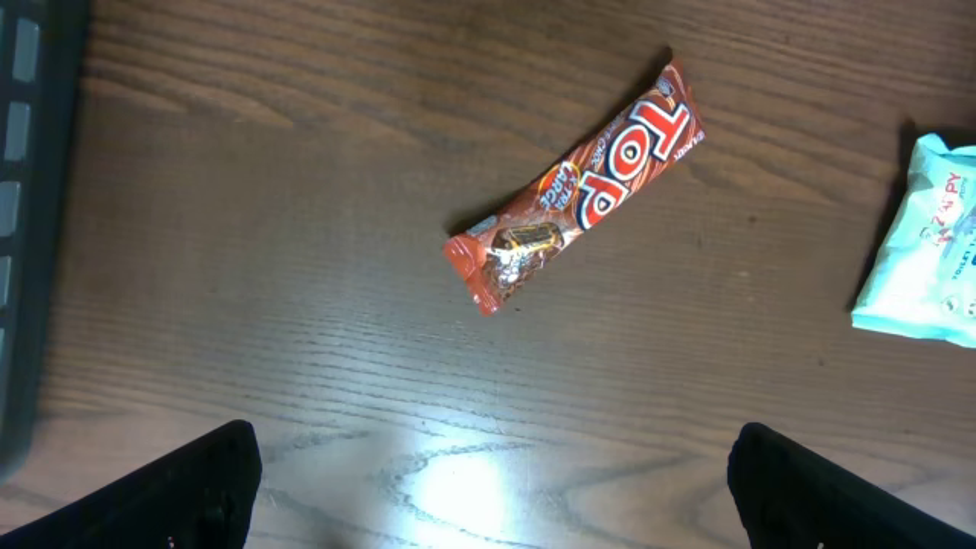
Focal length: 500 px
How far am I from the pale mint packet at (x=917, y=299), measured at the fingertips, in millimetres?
376 millimetres
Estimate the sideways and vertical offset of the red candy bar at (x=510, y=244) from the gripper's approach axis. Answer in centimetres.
1.0 centimetres right, then 3.6 centimetres down
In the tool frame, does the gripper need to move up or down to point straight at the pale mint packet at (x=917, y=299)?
down
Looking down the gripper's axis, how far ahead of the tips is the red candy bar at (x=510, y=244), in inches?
7.5 inches
